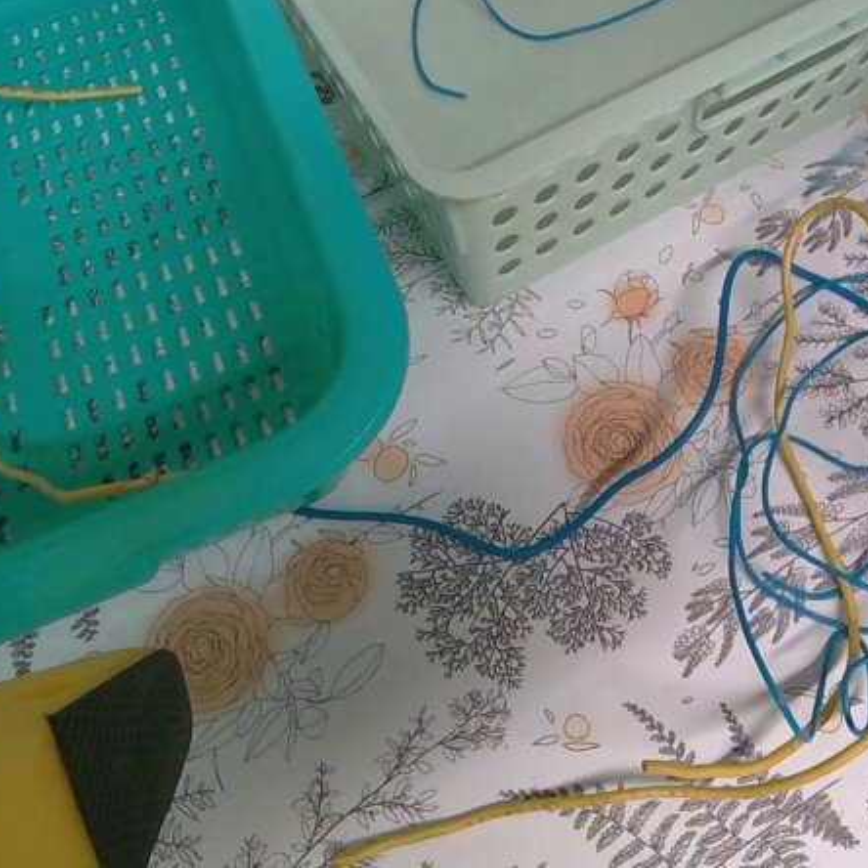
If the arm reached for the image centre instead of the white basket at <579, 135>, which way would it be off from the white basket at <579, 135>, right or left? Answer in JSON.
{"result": "left"}
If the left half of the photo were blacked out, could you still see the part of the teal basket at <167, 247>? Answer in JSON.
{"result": "no"}
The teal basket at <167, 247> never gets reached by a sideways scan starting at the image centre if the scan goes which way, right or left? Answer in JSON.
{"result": "right"}
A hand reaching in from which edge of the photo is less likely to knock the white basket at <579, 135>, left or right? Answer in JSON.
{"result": "left"}
